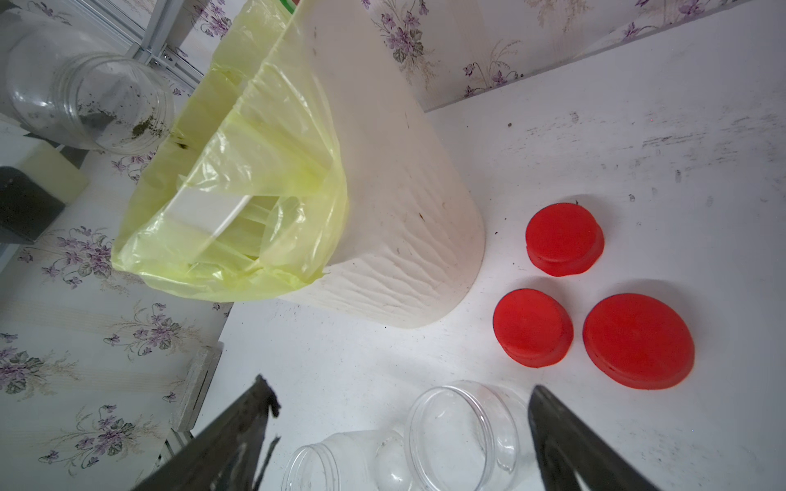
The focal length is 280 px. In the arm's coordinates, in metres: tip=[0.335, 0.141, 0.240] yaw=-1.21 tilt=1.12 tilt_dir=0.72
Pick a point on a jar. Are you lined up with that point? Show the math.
Jar: pixel (468, 442)
Where the gripper would land if it went straight down: (541, 414)
Offset right in the image: about -0.024 m
Offset up in the image: about -0.016 m
Image right, in the arm's axes = (cos(yaw), sin(yaw)) = (cos(-1.21), sin(-1.21)) = (0.353, -0.936)
Image up, in the arm's axes = (-sin(yaw), cos(yaw)) = (0.936, 0.353)
Move = offset right * image right + offset up * image up = -0.024 * (0.353, -0.936) + (-0.016) * (0.936, 0.353) = (-0.023, 0.017) m
Target = tip + move = (0.335, 0.141) + (-0.023, 0.017) = (0.312, 0.158) m
Length of the move = sqrt((-0.023)^2 + 0.017^2) = 0.029 m
Lined up (within 0.02 m)? 0.029 >= 0.02, so no
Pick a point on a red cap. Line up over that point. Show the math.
Red cap: pixel (637, 334)
Where the gripper would land if it went straight down: (541, 414)
Offset right in the image: about 0.088 m
Offset up in the image: about 0.050 m
Image right, in the arm's axes = (cos(yaw), sin(yaw)) = (cos(-1.21), sin(-1.21)) = (0.353, -0.936)
Image up, in the arm's axes = (-sin(yaw), cos(yaw)) = (0.936, 0.353)
Move = offset right * image right + offset up * image up = 0.088 * (0.353, -0.936) + 0.050 * (0.936, 0.353) = (0.078, -0.065) m
Target = tip + move = (0.335, 0.141) + (0.078, -0.065) = (0.413, 0.076) m
Length of the move = sqrt(0.078^2 + (-0.065)^2) = 0.102 m
Already lined up (within 0.02 m)? 0.102 >= 0.02, so no
